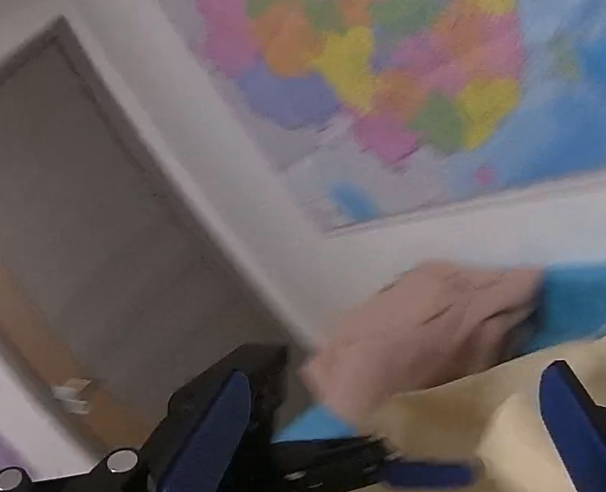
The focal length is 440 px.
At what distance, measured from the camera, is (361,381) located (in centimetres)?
51.8

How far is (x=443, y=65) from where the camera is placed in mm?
392

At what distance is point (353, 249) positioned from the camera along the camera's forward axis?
34.54 inches

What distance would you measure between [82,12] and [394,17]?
153.0 cm

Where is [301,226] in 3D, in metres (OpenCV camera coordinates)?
(-0.005, -0.045, 1.037)

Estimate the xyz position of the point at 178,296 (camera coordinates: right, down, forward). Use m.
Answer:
(-0.466, 0.182, 1.582)

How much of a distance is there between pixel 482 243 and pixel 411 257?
18.7 cm

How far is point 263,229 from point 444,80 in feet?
3.04

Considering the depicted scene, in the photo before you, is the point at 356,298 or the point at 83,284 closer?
the point at 356,298

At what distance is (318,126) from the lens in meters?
0.67

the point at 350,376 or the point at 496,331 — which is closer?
the point at 496,331

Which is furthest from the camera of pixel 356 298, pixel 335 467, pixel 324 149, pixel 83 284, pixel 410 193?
pixel 83 284

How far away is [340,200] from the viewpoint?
0.77 metres

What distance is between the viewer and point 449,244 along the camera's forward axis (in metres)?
0.59

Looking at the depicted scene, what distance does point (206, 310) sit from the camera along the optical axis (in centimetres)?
161.8

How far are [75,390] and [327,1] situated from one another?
1.58m

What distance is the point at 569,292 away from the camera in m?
0.43

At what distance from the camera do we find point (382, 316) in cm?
60.6

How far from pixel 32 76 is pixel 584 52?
1.76 metres

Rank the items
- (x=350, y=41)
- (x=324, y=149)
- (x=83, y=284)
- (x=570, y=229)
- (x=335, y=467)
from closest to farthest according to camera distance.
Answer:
(x=335, y=467) < (x=570, y=229) < (x=350, y=41) < (x=324, y=149) < (x=83, y=284)

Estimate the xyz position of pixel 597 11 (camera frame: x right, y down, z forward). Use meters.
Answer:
(0.201, -0.174, 0.231)

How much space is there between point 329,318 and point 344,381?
0.84m
